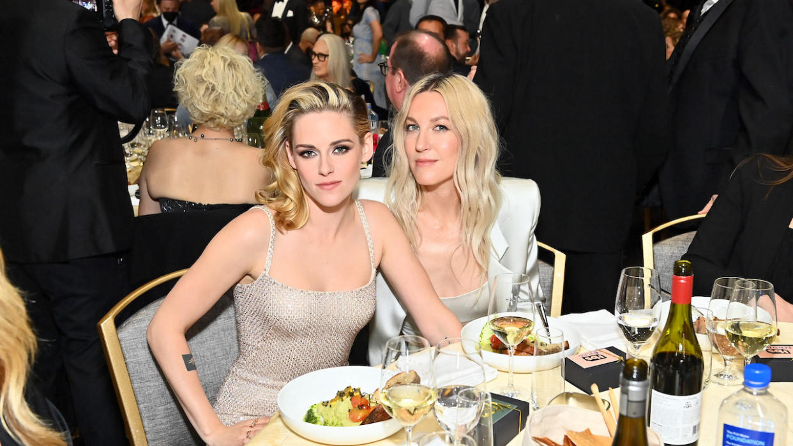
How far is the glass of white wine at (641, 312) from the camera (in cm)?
150.7
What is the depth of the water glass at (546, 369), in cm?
140.2
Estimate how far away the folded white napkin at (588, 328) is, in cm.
181.0
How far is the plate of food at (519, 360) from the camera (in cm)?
165.6
